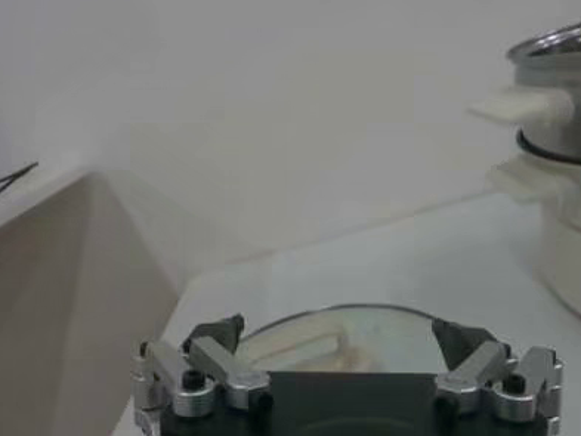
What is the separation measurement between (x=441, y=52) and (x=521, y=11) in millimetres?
113

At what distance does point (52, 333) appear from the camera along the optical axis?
786 millimetres

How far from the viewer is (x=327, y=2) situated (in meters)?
0.608

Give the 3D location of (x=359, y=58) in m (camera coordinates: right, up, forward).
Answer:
(0.092, 0.209, 0.629)

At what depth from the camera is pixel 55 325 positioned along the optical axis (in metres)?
0.781

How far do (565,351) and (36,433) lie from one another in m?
0.845

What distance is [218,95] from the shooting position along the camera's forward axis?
0.654m

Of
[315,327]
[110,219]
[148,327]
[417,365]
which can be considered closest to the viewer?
[417,365]

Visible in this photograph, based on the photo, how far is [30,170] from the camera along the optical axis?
2.234 feet

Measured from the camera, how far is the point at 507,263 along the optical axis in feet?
1.651

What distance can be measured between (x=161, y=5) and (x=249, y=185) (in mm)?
258

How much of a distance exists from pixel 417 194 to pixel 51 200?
52.3cm

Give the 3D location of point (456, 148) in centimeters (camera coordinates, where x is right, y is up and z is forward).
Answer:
(23.1, 9.7, 66.2)

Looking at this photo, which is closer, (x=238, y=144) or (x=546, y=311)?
(x=546, y=311)

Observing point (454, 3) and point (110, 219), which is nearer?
point (454, 3)

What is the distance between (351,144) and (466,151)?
0.162m

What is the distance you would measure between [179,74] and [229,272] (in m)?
0.278

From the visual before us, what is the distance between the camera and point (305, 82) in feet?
2.107

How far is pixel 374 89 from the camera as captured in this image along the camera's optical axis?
0.641 m

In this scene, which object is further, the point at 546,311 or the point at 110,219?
the point at 110,219

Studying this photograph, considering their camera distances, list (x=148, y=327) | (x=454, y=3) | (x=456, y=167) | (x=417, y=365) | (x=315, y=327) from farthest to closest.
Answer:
(x=148, y=327) > (x=456, y=167) > (x=454, y=3) > (x=315, y=327) > (x=417, y=365)

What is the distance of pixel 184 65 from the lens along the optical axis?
64.4cm

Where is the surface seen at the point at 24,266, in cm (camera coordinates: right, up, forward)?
(-39.6, -7.2, 75.0)
